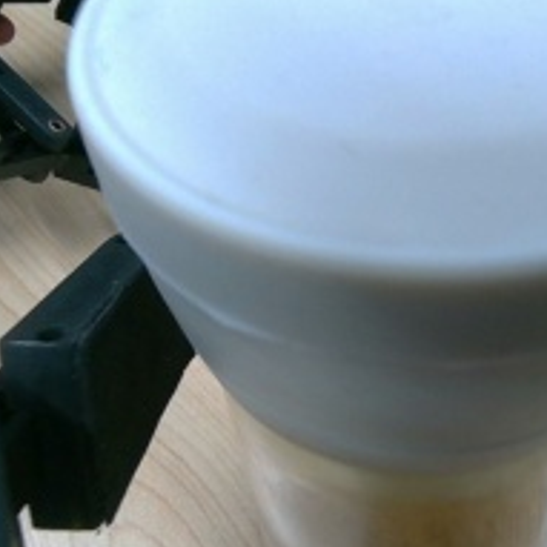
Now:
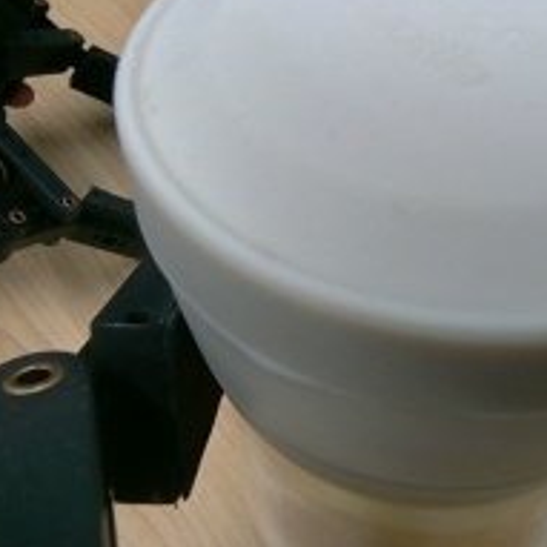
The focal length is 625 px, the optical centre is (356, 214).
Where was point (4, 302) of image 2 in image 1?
out of view
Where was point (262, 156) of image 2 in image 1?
moved
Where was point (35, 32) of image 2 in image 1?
out of view
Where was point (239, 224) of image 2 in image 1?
moved
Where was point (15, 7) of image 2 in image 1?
out of view
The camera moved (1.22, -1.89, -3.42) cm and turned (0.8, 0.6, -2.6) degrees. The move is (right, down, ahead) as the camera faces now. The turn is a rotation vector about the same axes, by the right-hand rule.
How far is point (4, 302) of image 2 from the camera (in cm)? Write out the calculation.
In image 1: out of view, so can't triangulate
Depth ≈ 20.5 cm
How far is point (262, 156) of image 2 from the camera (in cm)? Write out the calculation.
In image 1: it moved, so can't triangulate
Depth ≈ 5.2 cm
